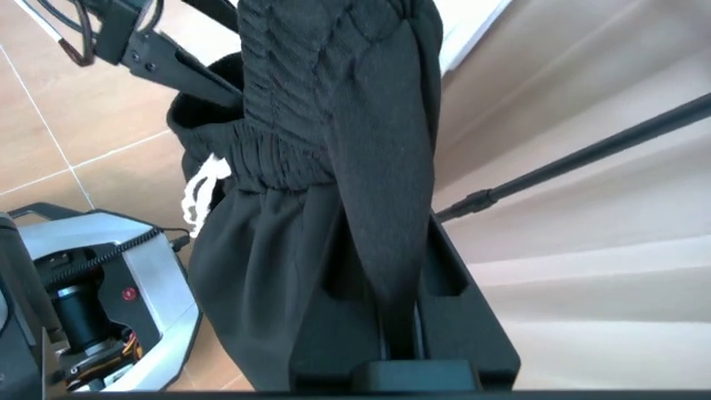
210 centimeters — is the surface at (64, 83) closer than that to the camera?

yes

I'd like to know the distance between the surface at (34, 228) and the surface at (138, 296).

About 267 millimeters.

